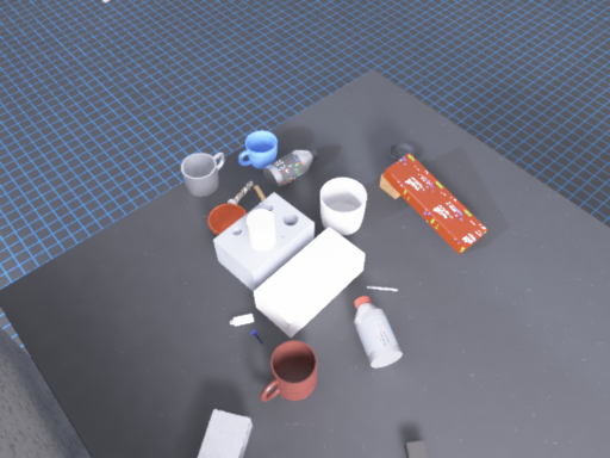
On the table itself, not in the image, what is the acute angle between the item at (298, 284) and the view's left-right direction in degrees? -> About 46 degrees
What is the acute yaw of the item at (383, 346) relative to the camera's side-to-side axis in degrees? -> About 73 degrees
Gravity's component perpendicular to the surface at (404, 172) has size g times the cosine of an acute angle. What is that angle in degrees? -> About 11 degrees
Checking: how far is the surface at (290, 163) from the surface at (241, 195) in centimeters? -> About 13.0 cm
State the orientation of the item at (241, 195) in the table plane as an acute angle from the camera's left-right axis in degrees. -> About 58 degrees
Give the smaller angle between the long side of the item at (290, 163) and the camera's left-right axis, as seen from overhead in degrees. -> About 38 degrees
